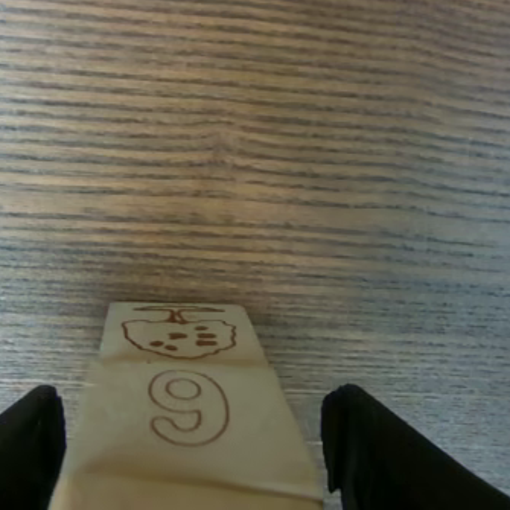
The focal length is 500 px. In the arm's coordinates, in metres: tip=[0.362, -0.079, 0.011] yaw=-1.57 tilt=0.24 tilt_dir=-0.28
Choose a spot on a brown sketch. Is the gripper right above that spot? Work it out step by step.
Brown sketch: at (186, 393)
Where the gripper would land: (191, 357)
Offset right in the image ~ -0.002 m
Offset up in the image ~ 0.013 m, after correcting for the viewing angle (in raw pixels, the point is below the landing spot)
Image right, in the arm's axes = (cos(yaw), sin(yaw)) = (cos(-1.57), sin(-1.57)) = (0.001, -1.000)
Image up, in the arm's axes = (-sin(yaw), cos(yaw)) = (1.000, 0.001)
Move = offset right * image right + offset up * image up = -0.002 * (0.001, -1.000) + 0.013 * (1.000, 0.001) = (0.013, 0.002) m
Target = tip + move = (0.362, -0.079) + (0.013, 0.002) = (0.375, -0.077) m
Distance to move = sqrt(0.013**2 + 0.002**2) = 0.013 m
Lined up (within 0.02 m)? 0.013 < 0.02, so yes
